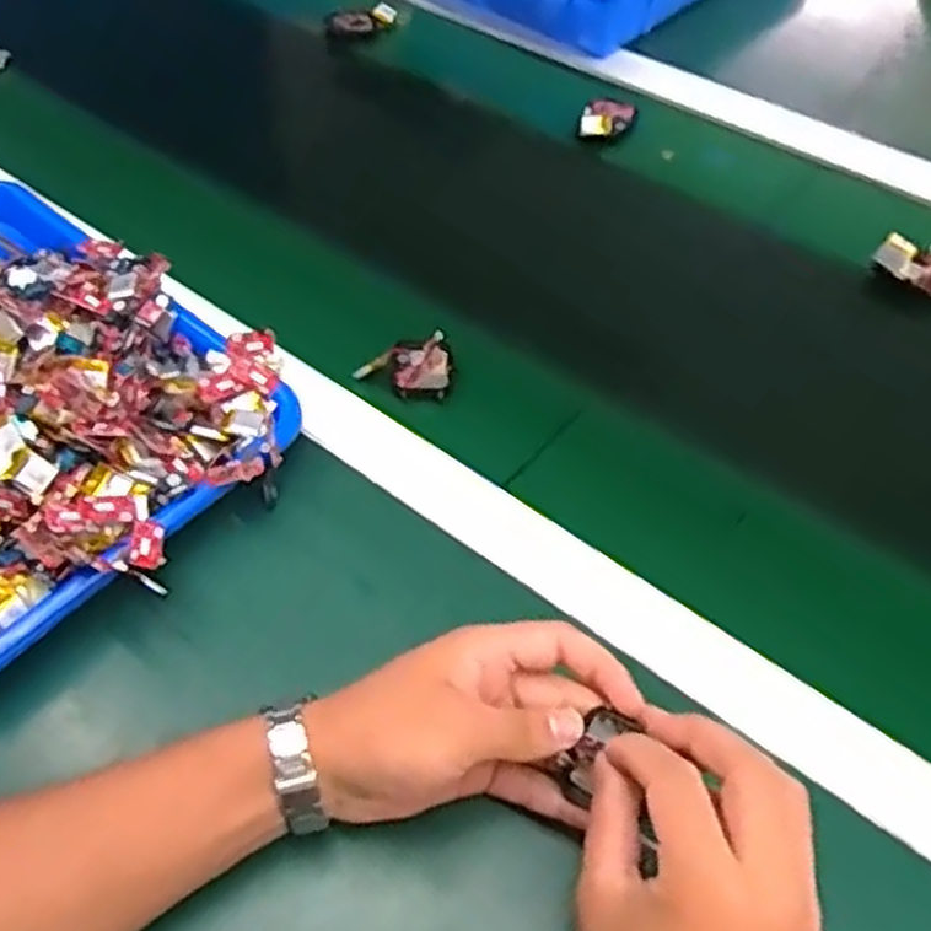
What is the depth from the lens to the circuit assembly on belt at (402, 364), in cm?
60.0
